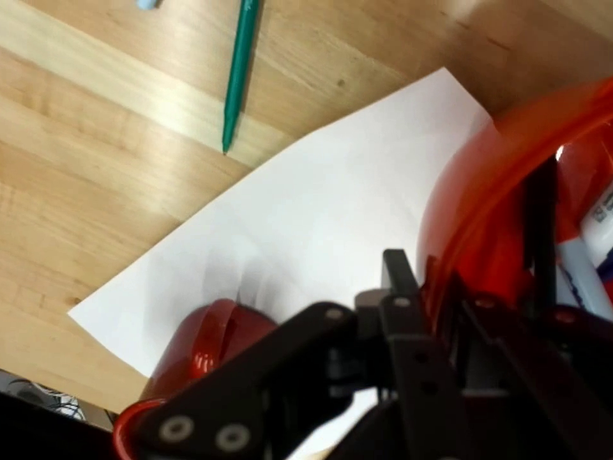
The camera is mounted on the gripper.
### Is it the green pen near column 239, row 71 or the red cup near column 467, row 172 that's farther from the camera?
the green pen

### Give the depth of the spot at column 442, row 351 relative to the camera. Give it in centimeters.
10 cm

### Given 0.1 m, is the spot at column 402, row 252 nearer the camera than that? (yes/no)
no

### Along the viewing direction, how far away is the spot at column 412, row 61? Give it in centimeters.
21 cm

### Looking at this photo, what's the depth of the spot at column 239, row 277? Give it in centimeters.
29 cm

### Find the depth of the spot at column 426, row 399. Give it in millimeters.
82 mm

